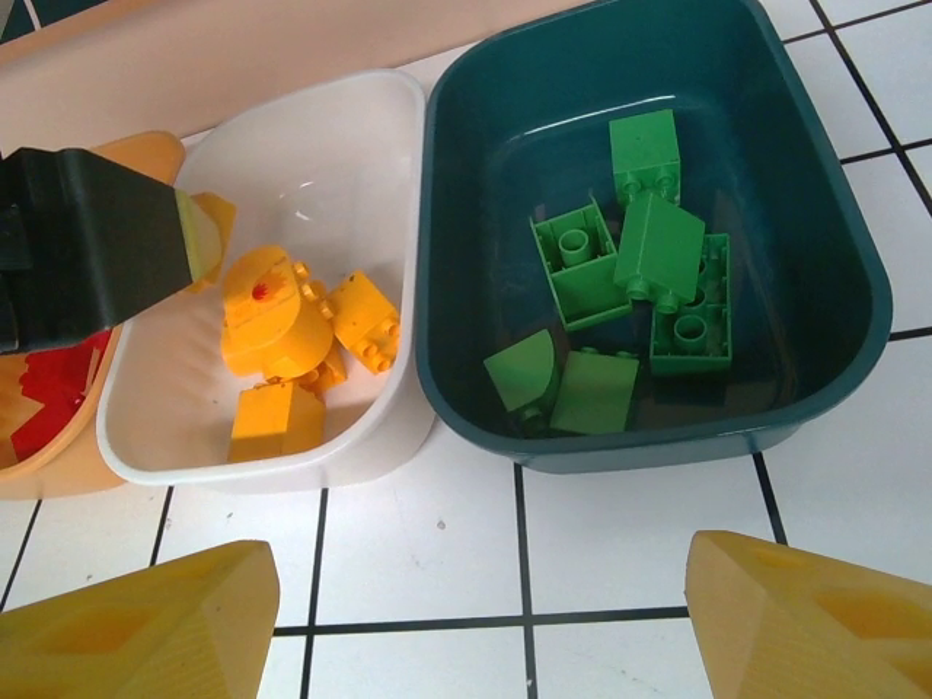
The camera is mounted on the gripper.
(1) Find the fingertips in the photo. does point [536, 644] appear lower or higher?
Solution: lower
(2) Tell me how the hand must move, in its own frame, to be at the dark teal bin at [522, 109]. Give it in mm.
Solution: 30 mm right, 51 mm up and 302 mm forward
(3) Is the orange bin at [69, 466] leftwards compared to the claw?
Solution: yep
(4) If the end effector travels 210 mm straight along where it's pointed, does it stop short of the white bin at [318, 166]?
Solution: yep
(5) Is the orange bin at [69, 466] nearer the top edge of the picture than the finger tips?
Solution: yep
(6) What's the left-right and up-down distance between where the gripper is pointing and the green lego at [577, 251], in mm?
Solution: 47 mm right and 0 mm up
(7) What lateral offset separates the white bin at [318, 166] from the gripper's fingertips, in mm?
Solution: 103 mm left
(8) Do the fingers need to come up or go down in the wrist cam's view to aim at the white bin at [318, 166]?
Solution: up
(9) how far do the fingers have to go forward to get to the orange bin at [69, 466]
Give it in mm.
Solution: 161 mm
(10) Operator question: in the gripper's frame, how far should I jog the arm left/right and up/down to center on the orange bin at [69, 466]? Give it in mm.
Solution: 200 mm left and 104 mm down
